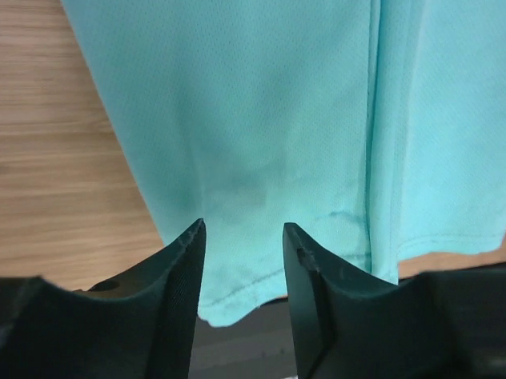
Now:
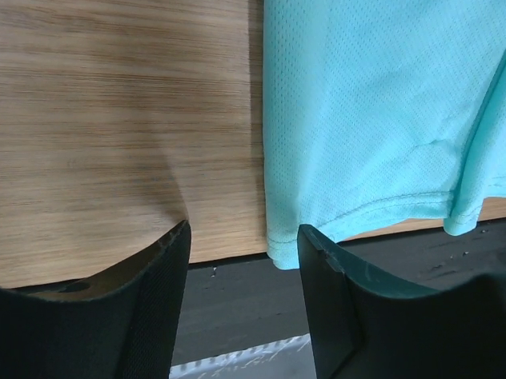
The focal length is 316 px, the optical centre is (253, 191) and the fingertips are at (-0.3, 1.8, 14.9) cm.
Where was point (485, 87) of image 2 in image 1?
[362, 166]
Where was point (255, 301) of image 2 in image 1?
[203, 352]
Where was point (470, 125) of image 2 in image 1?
[362, 198]
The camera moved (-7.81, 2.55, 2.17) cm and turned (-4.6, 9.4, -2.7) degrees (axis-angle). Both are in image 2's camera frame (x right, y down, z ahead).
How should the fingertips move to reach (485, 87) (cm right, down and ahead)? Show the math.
In image 1: (362, 166)
Lens distortion: small
Corrected for the turn = (362, 166) rotated by (4.6, -9.4, 2.7) degrees = (309, 146)
Shift in x = 309 - 485 = -176 px
Pixels from centre = 309 - 253 = 56 px
Depth = (focal length × move right - pixels from centre × move ahead) / shift = (316 × (-7.81) - 56 × 2.17) / (-176) = (-2467.96 - 121.52) / (-176) = -2589.48 / (-176) = 14.7 cm
Right of the camera ≈ 11.0 cm
Down from the camera ≈ -4.9 cm
Offset = (right, down, depth) - fingertips = (11.0, -4.9, 14.7) - (-0.3, 1.8, 14.9) = (11.3, -6.7, -0.2) cm
Would the fingertips close on that exact spot? no
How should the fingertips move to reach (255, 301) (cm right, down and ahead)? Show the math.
In image 1: (203, 352)
Lens distortion: small
Corrected for the turn = (203, 352) rotated by (4.6, -9.4, 2.7) degrees = (144, 323)
Shift in x = 144 - 255 = -111 px
Pixels from centre = 144 - 253 = -109 px
Depth = (focal length × move right - pixels from centre × move ahead) / shift = (316 × (-7.81) - (-109) × 2.17) / (-111) = (-2467.96 - (-236.53)) / (-111) = -2231.43 / (-111) = 20.1 cm
Right of the camera = (x - centre x) × depth / focal length = (255 - 253) × 20.1 / 316 = 0.1 cm
Down from the camera = (y - centre y) × depth / focal length = (301 - 191) × 20.1 / 316 = 7.0 cm
Offset = (right, down, depth) - fingertips = (0.1, 7.0, 20.1) - (-0.3, 1.8, 14.9) = (0.4, 5.2, 5.2) cm
Would the fingertips close on that exact spot? no
